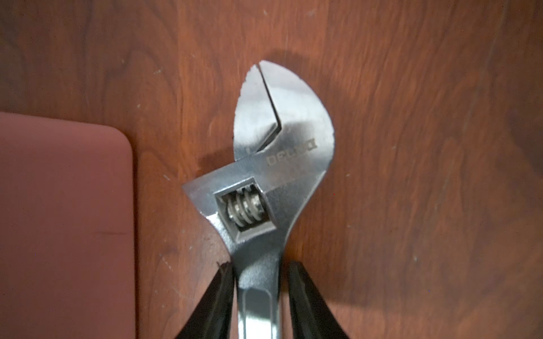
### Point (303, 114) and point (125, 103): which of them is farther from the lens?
Point (125, 103) is further away.

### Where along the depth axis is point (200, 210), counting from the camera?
Estimated at 8.0 centimeters.

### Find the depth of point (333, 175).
The depth is 8.4 centimeters.

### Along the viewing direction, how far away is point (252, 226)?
I'd estimate 7.9 centimeters.

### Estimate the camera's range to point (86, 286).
7.8 centimeters or so.

